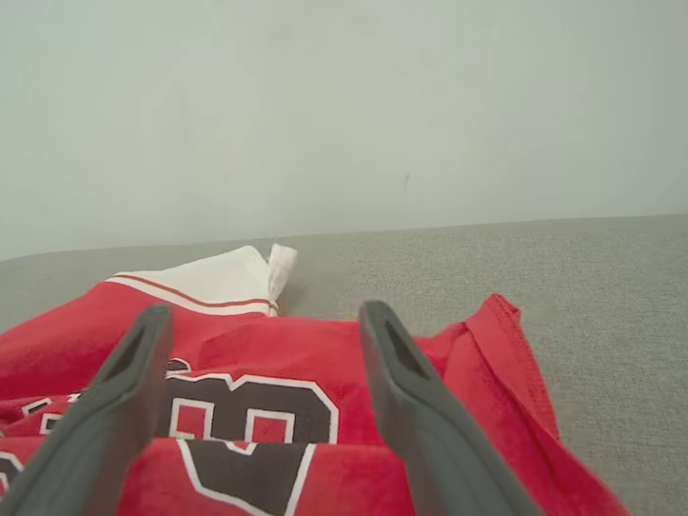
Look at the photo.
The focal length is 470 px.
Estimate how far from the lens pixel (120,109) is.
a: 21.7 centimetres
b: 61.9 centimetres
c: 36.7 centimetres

b

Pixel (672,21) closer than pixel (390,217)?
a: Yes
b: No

a

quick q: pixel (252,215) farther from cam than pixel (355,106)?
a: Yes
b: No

a

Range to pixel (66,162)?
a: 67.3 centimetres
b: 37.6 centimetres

a

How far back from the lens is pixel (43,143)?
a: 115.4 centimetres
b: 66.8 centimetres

b

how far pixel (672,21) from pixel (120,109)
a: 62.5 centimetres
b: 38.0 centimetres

a

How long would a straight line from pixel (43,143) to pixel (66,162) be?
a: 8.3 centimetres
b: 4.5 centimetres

b

